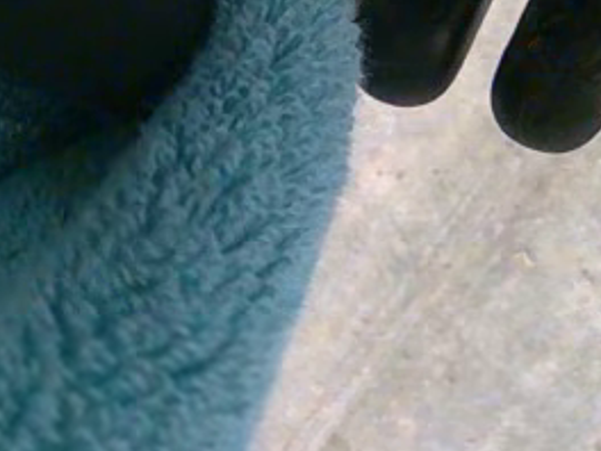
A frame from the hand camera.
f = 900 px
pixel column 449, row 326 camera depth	673 millimetres
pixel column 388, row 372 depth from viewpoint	690 millimetres
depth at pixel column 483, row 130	679 millimetres
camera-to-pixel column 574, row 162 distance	646 millimetres
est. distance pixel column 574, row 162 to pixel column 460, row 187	85 millimetres
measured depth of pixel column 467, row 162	681 millimetres
